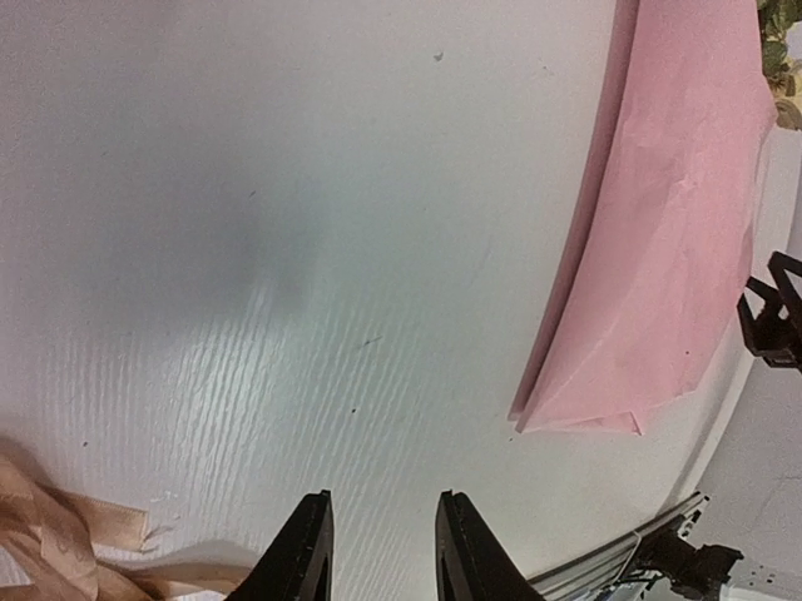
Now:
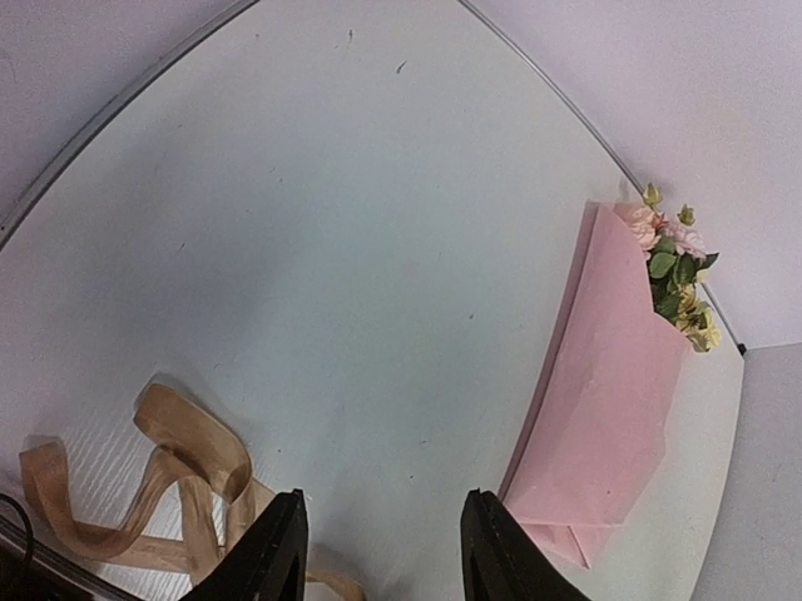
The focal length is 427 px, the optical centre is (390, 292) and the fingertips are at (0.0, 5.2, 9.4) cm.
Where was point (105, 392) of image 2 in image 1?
out of view
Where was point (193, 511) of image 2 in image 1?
[25, 556]
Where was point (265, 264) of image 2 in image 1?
out of view
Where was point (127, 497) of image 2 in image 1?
out of view
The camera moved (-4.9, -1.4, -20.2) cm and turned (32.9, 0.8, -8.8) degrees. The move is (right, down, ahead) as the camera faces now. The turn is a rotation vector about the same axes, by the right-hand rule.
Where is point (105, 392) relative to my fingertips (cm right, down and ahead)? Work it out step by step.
In image 1: out of view, so can't triangulate
Depth ≈ 23.3 cm
Right of the camera ≈ -18.7 cm
Down from the camera ≈ 6.6 cm
Offset = (right, down, depth) − fingertips = (-18.7, 6.6, 23.3) − (0.0, 5.2, 9.4) = (-18.7, 1.4, 13.9) cm
If I closed now, would that point be between the fingertips? no
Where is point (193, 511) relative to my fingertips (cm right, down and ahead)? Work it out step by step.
In image 1: (25, 556)
Lens distortion: too large to triangulate
Depth ≈ 24.2 cm
Right of the camera ≈ -13.3 cm
Down from the camera ≈ 14.8 cm
Offset = (right, down, depth) − fingertips = (-13.3, 14.8, 24.2) − (0.0, 5.2, 9.4) = (-13.3, 9.6, 14.8) cm
If I closed now, would that point be between the fingertips? no
